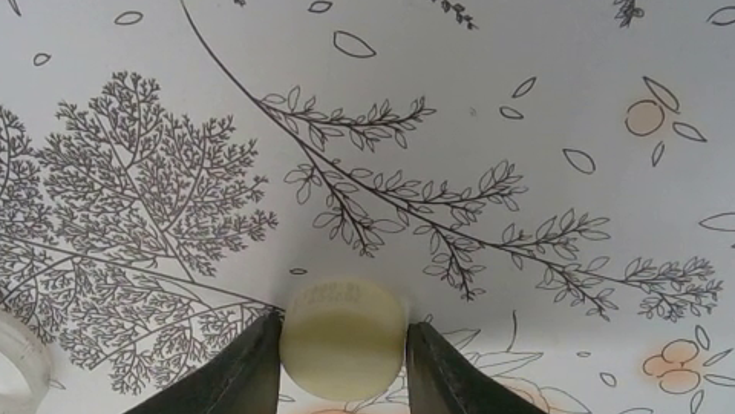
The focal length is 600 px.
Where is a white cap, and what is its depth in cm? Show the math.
Pixel: (343, 325)
Endpoints: (343, 279), (343, 400)
Size in pixels = 400 − 279 = 121 px
Actual size ≈ 3.0 cm
Distance = focal length × actual size ÷ size in pixels = 600 × 3.0 ÷ 121 = 14.9 cm
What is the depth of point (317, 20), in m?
0.113
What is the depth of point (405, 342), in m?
0.145
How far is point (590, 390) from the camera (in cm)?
15.5
